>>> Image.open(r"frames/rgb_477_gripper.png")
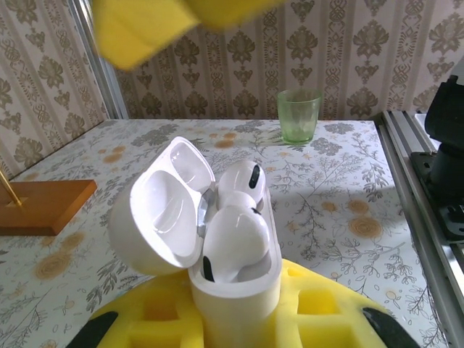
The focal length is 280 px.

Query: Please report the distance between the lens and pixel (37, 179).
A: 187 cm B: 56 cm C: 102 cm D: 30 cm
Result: B
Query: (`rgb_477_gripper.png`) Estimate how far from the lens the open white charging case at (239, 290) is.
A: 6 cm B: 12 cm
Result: A
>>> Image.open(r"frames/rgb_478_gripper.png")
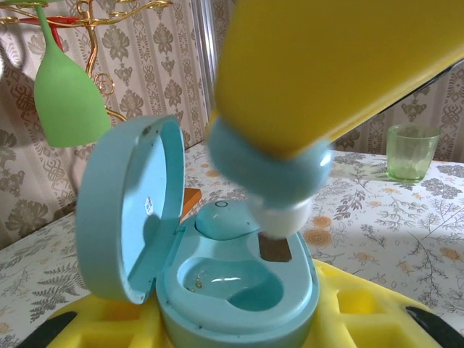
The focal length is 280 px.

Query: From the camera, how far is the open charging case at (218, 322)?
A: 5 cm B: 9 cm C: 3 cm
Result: A
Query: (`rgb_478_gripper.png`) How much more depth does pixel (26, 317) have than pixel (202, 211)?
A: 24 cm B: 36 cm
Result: A
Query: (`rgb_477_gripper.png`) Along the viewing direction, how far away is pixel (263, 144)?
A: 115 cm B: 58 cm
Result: B
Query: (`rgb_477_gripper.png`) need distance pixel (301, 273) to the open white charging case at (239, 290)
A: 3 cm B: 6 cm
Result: A
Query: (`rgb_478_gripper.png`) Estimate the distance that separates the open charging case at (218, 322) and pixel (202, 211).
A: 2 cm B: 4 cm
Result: B
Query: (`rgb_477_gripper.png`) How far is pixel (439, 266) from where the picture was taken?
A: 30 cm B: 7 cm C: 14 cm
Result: A
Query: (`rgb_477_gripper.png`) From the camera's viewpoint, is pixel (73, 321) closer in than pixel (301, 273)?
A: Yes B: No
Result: B
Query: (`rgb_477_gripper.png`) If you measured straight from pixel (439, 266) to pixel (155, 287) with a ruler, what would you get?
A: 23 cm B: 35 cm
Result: B
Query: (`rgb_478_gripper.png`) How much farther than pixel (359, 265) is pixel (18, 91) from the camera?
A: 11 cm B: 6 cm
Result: A
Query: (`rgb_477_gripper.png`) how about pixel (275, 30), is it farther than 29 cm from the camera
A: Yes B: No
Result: A
